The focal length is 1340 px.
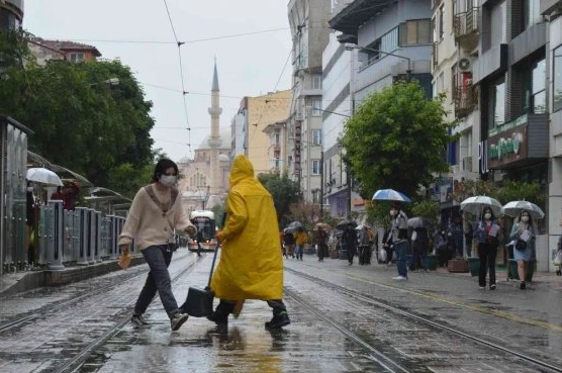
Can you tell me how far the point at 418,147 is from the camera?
5452 cm

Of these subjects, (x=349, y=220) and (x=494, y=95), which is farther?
(x=349, y=220)

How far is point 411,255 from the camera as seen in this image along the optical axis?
1768 inches

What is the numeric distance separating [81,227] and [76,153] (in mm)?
22391

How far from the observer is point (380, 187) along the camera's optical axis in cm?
5574

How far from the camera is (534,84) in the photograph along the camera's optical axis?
43.9 m

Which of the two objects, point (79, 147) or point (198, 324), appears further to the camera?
point (79, 147)

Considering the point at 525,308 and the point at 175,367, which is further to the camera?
the point at 525,308

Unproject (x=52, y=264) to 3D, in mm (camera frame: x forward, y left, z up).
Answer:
(26537, 4538, -1543)

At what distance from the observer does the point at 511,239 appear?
94.9ft

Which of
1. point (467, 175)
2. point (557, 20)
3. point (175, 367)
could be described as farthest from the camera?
point (467, 175)

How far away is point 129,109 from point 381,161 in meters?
17.1

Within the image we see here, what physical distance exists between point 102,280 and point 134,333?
16.2m

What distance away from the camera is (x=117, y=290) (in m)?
23.4

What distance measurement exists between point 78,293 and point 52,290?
1.32 m

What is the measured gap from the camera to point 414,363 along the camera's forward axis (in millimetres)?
10253

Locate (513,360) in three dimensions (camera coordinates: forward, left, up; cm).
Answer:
(1075, -186, -139)

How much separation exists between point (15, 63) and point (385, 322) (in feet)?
114

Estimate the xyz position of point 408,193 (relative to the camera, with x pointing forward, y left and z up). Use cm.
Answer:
(5640, -535, -30)

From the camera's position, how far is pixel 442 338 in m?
12.9

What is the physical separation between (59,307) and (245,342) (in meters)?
5.88

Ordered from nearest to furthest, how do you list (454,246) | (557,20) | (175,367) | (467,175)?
(175,367), (557,20), (454,246), (467,175)

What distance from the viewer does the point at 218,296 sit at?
13.3 m
